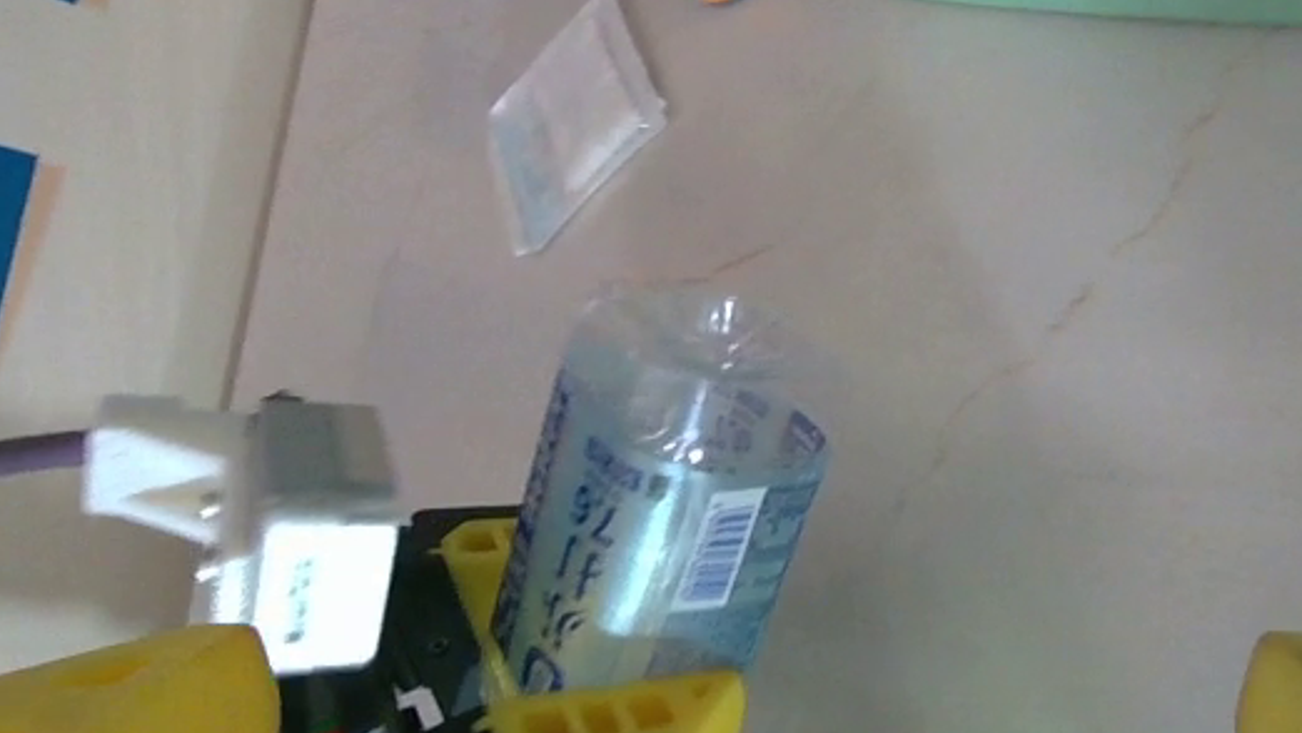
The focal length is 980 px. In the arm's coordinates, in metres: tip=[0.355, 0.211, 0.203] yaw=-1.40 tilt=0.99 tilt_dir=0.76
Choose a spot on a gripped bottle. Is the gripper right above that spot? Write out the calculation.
Gripped bottle: pixel (662, 502)
Going straight down, the gripper lands at: (1270, 651)
Gap right in the picture ≈ -0.081 m
Gap up in the picture ≈ 0.029 m
Picture right, in the arm's axes = (cos(yaw), sin(yaw)) = (cos(-1.40), sin(-1.40)) = (0.170, -0.985)
Picture up, in the arm's axes = (-sin(yaw), cos(yaw)) = (0.985, 0.170)
Move = gap right × picture right + gap up × picture up = -0.081 × (0.170, -0.985) + 0.029 × (0.985, 0.170) = (0.015, 0.085) m
Goal = tip + move = (0.355, 0.211) + (0.015, 0.085) = (0.370, 0.296) m
Distance to move = √(0.015² + 0.085²) = 0.086 m
Lined up (within 0.02 m)? 0.086 ≥ 0.02, so no
